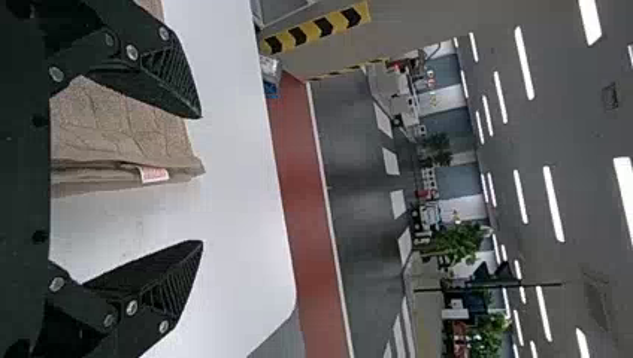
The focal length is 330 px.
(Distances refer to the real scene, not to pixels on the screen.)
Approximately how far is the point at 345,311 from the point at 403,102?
6.547 metres

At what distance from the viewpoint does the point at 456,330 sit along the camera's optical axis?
1082.0 cm

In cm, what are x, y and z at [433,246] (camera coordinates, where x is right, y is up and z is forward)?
(289.2, -178.4, 832.6)

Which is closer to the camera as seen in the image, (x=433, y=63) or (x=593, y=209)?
(x=593, y=209)

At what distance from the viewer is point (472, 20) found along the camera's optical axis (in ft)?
7.541

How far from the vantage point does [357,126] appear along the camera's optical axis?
5.127 metres

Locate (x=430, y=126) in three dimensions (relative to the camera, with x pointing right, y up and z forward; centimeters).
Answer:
(450.9, 213.1, 1334.6)

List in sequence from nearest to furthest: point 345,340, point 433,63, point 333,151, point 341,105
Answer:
point 345,340 → point 333,151 → point 341,105 → point 433,63

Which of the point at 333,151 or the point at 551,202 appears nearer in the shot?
the point at 333,151

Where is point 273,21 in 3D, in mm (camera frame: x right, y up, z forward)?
(-325, 1073, 2216)

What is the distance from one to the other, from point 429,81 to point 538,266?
26.957ft

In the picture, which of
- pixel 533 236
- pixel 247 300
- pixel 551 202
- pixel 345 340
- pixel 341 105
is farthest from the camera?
pixel 533 236

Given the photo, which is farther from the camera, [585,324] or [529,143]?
[529,143]

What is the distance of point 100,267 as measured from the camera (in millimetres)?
237

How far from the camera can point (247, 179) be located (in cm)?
43.8

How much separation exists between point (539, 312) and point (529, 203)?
2.721 m

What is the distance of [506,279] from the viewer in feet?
18.456

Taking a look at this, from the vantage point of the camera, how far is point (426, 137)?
13.574 m

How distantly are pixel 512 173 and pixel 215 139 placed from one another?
9000mm

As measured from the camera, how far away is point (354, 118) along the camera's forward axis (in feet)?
16.440

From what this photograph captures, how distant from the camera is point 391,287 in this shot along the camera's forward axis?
531.3 cm

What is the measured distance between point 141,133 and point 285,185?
2.281 metres

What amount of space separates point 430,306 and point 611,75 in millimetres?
6989
